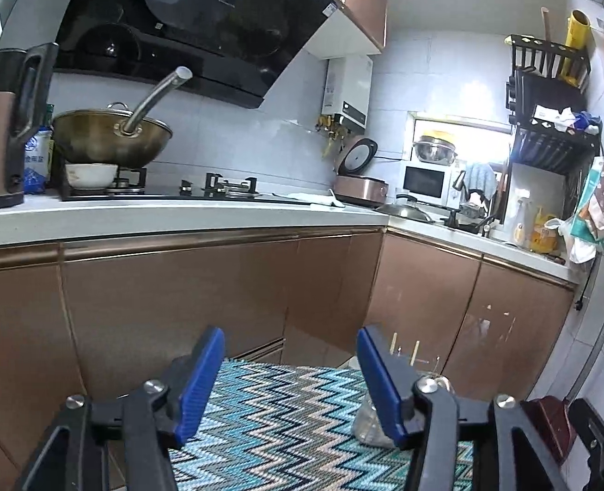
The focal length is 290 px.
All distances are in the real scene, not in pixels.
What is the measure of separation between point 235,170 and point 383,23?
1.117 meters

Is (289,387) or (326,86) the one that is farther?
(326,86)

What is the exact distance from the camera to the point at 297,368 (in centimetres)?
60.0

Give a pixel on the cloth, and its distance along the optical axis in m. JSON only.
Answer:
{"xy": [277, 453], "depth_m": 0.363}

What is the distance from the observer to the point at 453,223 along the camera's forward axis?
1.063m

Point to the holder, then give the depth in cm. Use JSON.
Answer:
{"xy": [371, 426], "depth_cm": 39.0}

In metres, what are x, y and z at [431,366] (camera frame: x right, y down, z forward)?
(0.588, 0.539, 1.100)

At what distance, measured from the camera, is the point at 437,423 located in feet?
0.203

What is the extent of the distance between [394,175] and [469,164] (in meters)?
0.571

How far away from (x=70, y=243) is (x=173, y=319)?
0.257 m

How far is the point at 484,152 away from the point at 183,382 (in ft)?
6.189

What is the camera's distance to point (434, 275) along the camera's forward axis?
1090mm

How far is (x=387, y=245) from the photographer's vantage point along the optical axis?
1219 millimetres

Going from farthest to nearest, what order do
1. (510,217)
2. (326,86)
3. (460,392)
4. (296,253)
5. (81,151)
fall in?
(326,86) → (510,217) → (460,392) → (296,253) → (81,151)

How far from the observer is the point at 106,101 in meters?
0.697

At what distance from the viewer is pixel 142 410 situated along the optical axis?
0.205 feet

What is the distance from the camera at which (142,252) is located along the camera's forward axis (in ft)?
1.382

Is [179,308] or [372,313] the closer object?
[179,308]

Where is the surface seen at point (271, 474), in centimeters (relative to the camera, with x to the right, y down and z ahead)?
(-4.2, 34.1, 32.0)
